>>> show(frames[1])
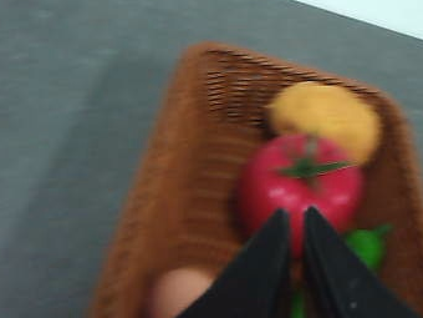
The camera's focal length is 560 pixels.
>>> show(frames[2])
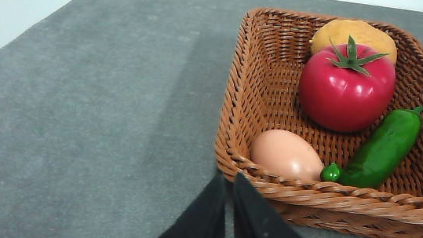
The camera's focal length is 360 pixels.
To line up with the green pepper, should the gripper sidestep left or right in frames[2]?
right
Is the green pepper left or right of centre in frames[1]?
right
